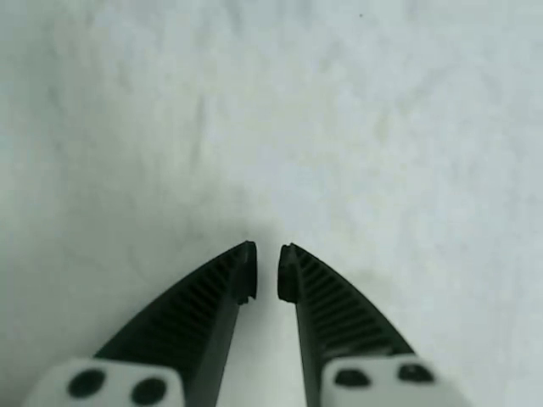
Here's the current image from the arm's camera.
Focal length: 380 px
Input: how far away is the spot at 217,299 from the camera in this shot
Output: Roughly 10.4 centimetres
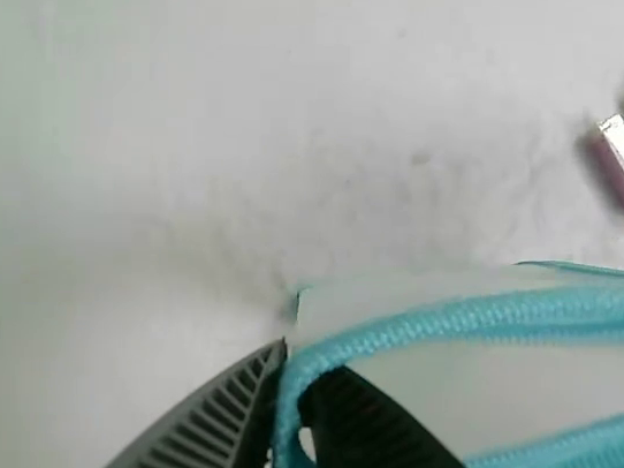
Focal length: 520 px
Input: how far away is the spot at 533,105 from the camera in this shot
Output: Roughly 30.8 centimetres
